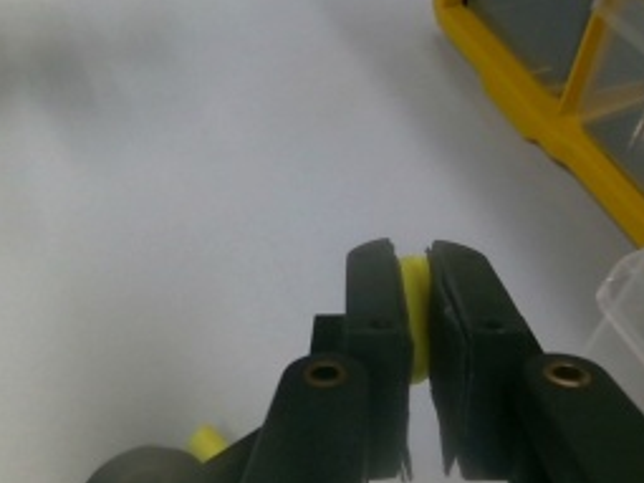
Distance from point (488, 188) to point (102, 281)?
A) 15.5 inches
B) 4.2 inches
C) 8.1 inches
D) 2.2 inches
C) 8.1 inches
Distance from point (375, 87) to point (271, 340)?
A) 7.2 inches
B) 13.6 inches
A) 7.2 inches
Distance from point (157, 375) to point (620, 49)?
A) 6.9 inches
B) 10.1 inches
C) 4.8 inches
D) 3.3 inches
B) 10.1 inches
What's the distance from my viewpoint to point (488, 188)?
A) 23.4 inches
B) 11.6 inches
B) 11.6 inches
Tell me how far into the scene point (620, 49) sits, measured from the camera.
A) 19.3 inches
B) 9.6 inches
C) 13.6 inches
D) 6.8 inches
B) 9.6 inches
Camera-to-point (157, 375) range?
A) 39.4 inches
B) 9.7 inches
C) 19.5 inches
B) 9.7 inches
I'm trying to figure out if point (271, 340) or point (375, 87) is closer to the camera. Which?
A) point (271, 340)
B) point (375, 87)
A) point (271, 340)
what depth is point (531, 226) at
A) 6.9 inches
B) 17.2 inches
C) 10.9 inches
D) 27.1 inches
C) 10.9 inches
